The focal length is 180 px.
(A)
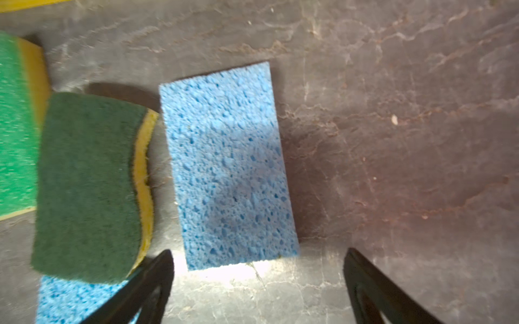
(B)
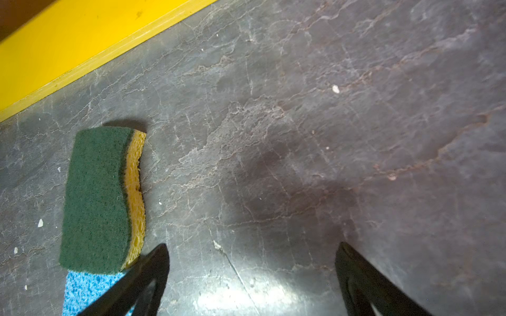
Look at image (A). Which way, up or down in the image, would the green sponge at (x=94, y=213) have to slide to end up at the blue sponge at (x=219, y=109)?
up
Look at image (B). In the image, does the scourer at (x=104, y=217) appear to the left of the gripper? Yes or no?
yes
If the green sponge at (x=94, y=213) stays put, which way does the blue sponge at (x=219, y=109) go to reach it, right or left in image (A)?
left
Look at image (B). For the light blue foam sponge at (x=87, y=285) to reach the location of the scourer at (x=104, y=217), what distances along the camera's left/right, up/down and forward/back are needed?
1.9 centimetres right, then 5.5 centimetres up, then 0.5 centimetres back
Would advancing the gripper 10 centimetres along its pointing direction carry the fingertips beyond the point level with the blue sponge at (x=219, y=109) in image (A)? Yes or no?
yes
